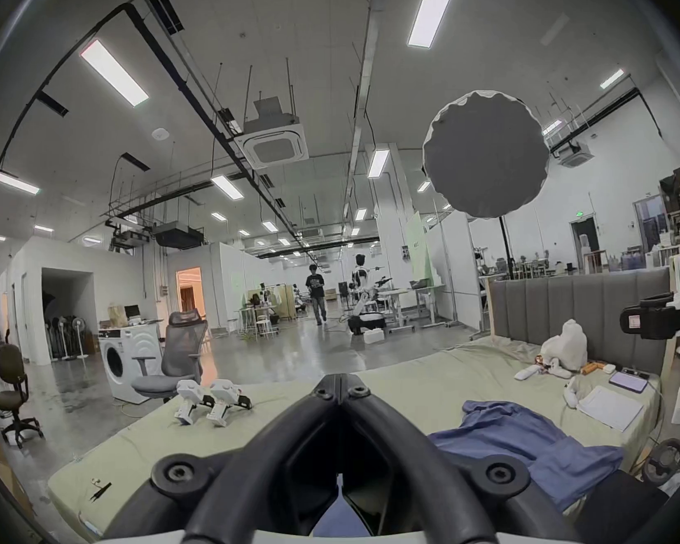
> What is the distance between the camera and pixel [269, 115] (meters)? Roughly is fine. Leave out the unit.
4.44
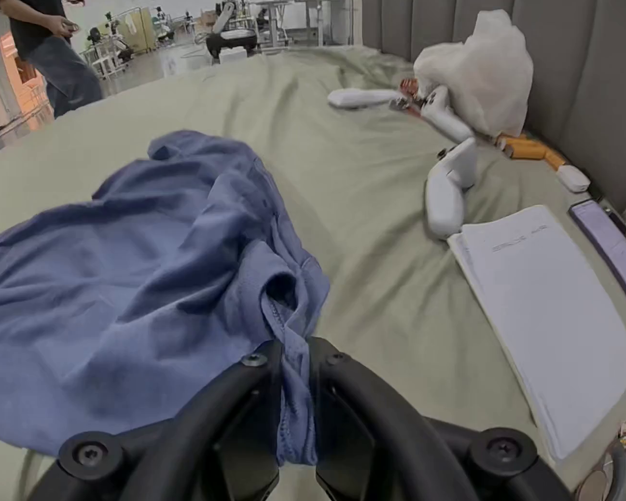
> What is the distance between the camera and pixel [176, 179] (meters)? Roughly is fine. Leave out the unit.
0.26
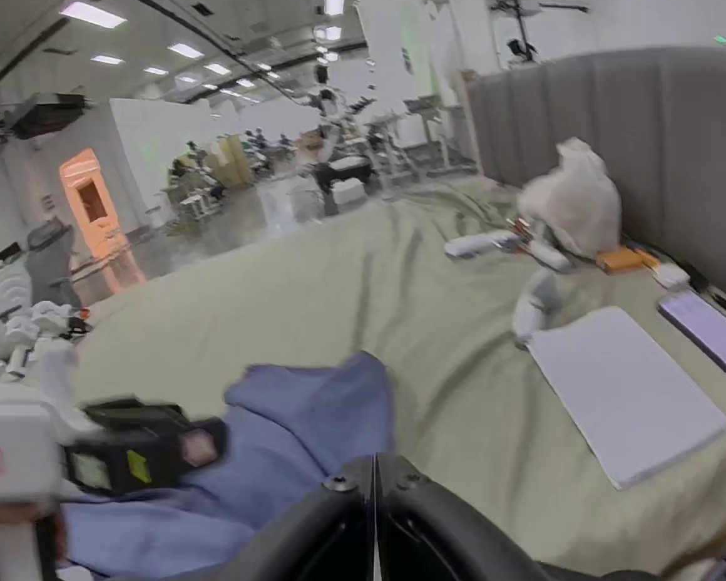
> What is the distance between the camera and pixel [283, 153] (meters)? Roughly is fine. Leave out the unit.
6.88
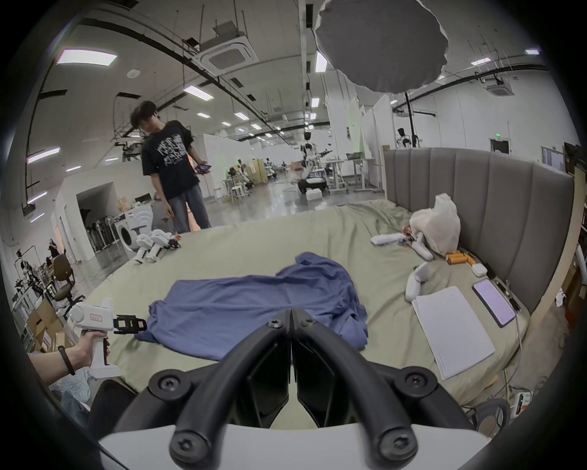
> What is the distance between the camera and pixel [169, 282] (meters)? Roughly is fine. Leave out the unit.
0.60
